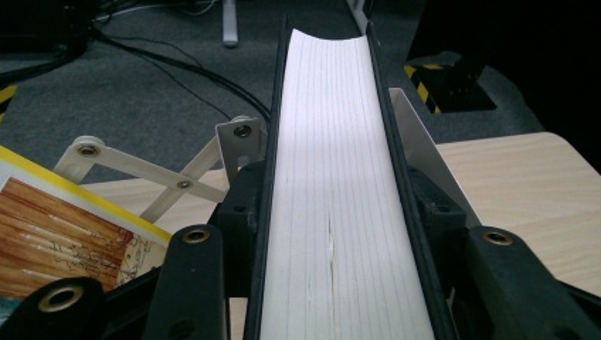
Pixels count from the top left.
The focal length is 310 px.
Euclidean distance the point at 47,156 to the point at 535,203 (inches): 51.1
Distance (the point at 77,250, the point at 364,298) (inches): 6.3
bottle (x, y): not in view
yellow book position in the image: 71,225
